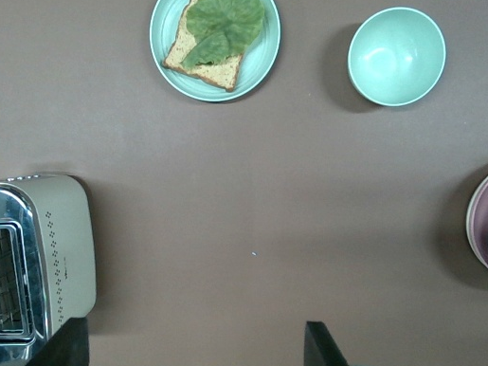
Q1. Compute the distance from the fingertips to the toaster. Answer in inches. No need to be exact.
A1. ~14 in

